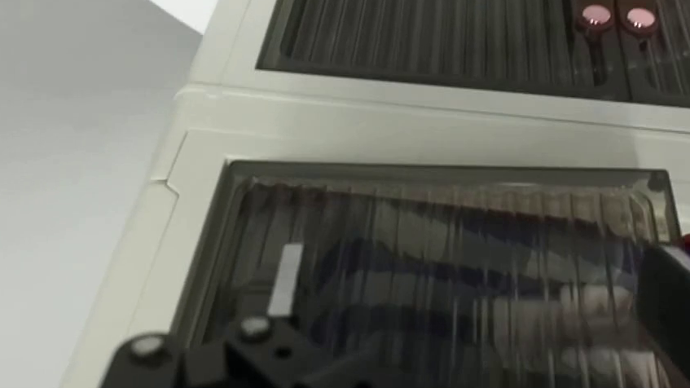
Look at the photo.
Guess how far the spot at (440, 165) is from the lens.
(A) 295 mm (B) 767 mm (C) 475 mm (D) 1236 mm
(A)
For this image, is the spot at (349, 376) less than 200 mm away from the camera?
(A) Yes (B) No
(A)
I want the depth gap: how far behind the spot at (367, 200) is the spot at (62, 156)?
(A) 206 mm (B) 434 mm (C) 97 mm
(B)
